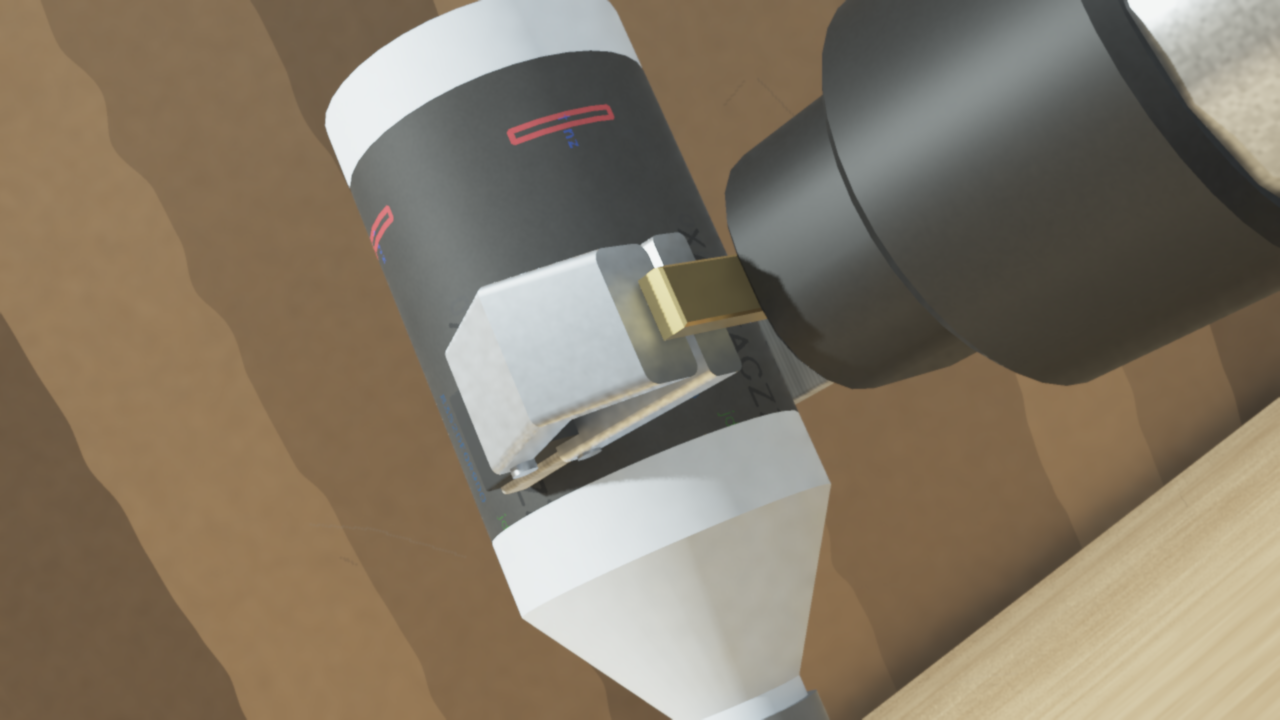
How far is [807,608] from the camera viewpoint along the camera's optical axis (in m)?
0.281

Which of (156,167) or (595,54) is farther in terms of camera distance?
(156,167)

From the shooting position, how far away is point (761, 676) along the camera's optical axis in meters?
0.272

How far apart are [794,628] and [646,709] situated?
0.649 ft

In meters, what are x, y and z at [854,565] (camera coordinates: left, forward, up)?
(-0.076, 0.493, -0.072)

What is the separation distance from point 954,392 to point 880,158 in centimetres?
31.8

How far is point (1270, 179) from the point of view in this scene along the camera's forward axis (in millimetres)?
178

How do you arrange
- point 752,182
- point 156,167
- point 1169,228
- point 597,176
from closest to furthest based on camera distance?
point 1169,228, point 752,182, point 597,176, point 156,167

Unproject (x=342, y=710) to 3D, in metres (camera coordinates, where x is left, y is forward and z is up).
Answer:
(0.088, 0.415, -0.104)

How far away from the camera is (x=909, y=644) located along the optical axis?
1.667ft

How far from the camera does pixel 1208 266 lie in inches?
7.32

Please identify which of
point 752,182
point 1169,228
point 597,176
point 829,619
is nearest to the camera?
point 1169,228

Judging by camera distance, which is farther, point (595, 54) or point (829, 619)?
point (829, 619)

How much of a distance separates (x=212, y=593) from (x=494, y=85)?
0.192 m

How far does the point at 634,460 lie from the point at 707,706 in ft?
0.172

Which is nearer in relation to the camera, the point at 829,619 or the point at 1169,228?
the point at 1169,228

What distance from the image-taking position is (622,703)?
0.457 m

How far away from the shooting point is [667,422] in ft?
0.860

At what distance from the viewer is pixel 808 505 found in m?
0.273

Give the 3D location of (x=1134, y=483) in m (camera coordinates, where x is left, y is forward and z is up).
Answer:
(-0.194, 0.550, -0.048)

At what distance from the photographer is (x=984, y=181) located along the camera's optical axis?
0.189 metres

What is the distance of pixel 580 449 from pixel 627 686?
0.064 metres
